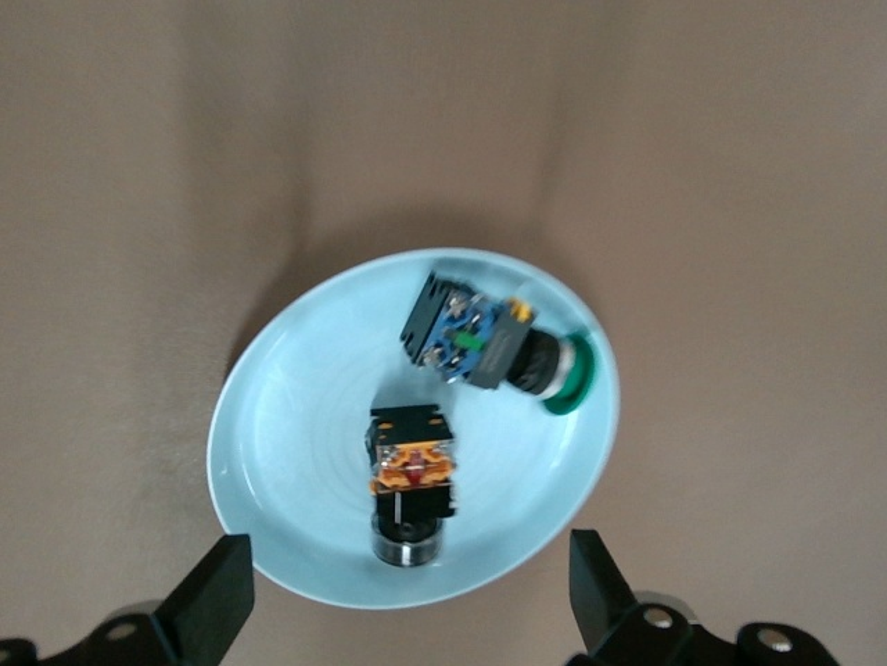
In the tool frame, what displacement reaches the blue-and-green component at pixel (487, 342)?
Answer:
2.5 centimetres right, 5.7 centimetres up and 4.8 centimetres forward
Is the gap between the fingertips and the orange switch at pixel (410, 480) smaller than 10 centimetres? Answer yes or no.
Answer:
yes
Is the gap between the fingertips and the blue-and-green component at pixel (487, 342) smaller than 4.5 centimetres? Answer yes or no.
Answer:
no
